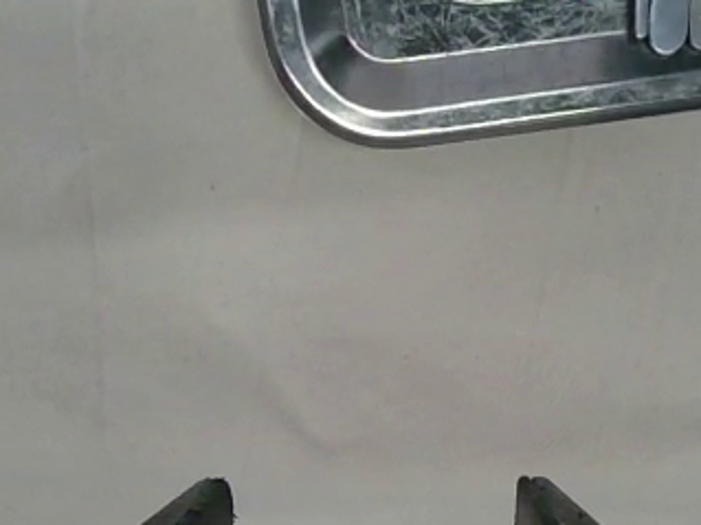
In camera coordinates, the spot at (460, 389) has a depth of 278 mm.
From the viewpoint of this photo, the spot at (86, 409) is 274 mm away.
As far as I can tell, the spot at (363, 128) is 251 mm from the camera.
The distance of the spot at (550, 372) from the spot at (497, 126) is about 83 mm.
The spot at (497, 126) lies at roughly 253 mm from the camera.
The camera's distance to the spot at (633, 416) comes out to 284 mm.
